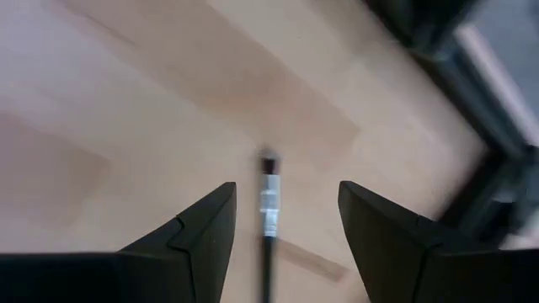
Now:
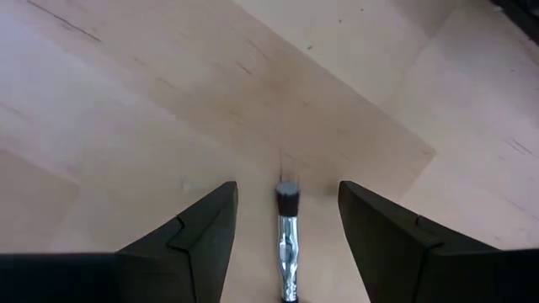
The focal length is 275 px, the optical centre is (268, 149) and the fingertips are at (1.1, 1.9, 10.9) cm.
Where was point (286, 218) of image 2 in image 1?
[270, 175]
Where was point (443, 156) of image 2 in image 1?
[365, 132]
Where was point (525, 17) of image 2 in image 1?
[405, 48]
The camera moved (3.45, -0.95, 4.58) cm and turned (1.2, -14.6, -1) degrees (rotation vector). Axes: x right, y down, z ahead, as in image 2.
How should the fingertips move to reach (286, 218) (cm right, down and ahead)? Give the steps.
Same point in image 1: (270, 175)
Lens distortion: small
With the camera's turn undone = (270, 175) rotated by (-1.2, 14.6, 1) degrees = (341, 183)
Parallax in x = 341 - 286 = 55 px
Pixels from centre = 341 - 268 = 73 px
Depth = (focal length * move right - pixels from centre * move ahead) / parallax = (275 * 3.45 - 73 * 4.58) / 55 = (948.75 - 334.34) / 55 = 614.41 / 55 = 11.2 cm
Right of the camera = (x - centre x) * depth / focal length = (286 - 268) * 11.2 / 275 = 0.7 cm
Down from the camera = (y - centre y) * depth / focal length = (218 - 149) * 11.2 / 275 = 2.8 cm
From the fingertips = (right, down, depth) - fingertips = (0.7, 2.8, 11.2) - (1.1, 1.9, 10.9) = (-0.4, 0.9, 0.3) cm
Between the fingers? yes
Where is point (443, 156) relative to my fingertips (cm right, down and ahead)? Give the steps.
Same point in image 1: (365, 132)
Lens distortion: small
With the camera's turn undone = (365, 132) rotated by (-1.2, 14.6, 1) degrees = (454, 138)
Parallax in y = 138 - 156 = -18 px
Pixels from centre = 138 - 149 = -11 px
Depth = (focal length * move down - pixels from centre * move ahead) / parallax = (275 * (-0.95) - (-11) * 4.58) / (-18) = (-261.25 - (-50.38)) / (-18) = -210.87 / (-18) = 11.7 cm
Right of the camera = (x - centre x) * depth / focal length = (443 - 268) * 11.7 / 275 = 7.4 cm
Down from the camera = (y - centre y) * depth / focal length = (156 - 149) * 11.7 / 275 = 0.3 cm
From the fingertips = (right, down, depth) - fingertips = (7.4, 0.3, 11.7) - (1.1, 1.9, 10.9) = (6.3, -1.6, 0.8) cm
Between the fingers? no
